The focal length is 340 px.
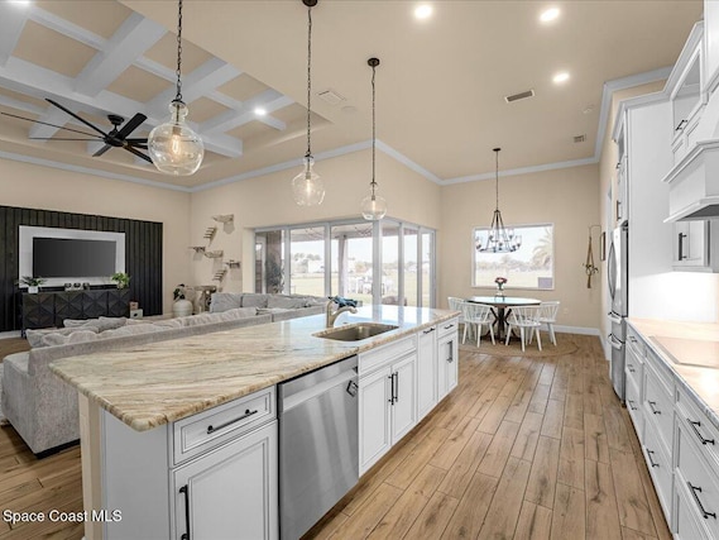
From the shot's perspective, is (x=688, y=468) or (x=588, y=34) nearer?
(x=688, y=468)

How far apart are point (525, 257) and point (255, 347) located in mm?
6786

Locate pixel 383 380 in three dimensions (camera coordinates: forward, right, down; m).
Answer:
(2.23, 0.16, 0.73)

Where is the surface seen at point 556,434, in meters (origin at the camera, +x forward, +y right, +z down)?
(2.77, 1.61, 1.34)

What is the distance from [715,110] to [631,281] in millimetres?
2025

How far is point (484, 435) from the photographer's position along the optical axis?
108 inches

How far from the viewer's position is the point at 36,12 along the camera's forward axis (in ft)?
10.0

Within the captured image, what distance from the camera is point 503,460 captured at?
240 cm

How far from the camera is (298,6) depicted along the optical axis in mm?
2676

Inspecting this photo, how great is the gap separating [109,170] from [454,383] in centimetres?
802

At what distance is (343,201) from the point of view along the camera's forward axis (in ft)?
19.6

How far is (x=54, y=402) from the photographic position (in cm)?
241

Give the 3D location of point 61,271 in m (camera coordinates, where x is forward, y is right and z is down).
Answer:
(6.65, -5.96, 0.02)

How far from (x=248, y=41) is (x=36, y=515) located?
378cm

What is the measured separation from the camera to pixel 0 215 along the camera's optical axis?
5.98m

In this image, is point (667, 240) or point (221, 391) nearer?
point (221, 391)

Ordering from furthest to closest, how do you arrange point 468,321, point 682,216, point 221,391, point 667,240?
point 468,321 → point 667,240 → point 682,216 → point 221,391

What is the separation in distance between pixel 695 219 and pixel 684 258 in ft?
2.74

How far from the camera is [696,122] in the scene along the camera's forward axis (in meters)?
1.90

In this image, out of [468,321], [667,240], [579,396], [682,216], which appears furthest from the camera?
[468,321]

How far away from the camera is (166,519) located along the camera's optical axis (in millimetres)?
1115

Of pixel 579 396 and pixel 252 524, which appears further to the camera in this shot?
pixel 579 396

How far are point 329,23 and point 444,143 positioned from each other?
3.36 meters
